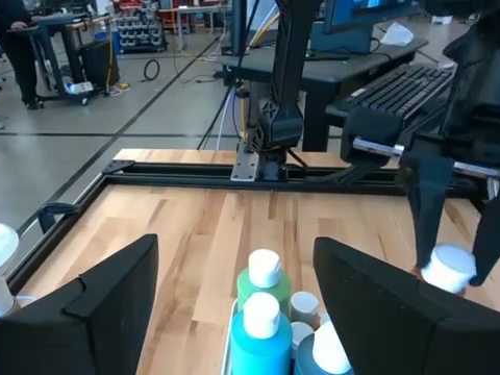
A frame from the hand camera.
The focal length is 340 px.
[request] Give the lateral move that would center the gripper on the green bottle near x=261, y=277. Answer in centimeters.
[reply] Right by 3.7 centimeters
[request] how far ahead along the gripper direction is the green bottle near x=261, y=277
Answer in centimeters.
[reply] 15.0 centimeters
